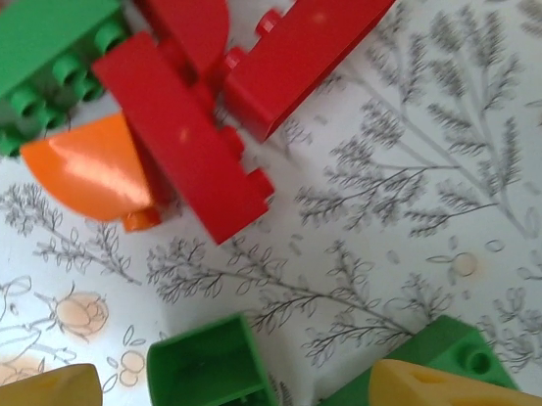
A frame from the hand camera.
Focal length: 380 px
Query: For a 60 millimeters opening, is the orange brick narrow enough? True or false?
Result: true
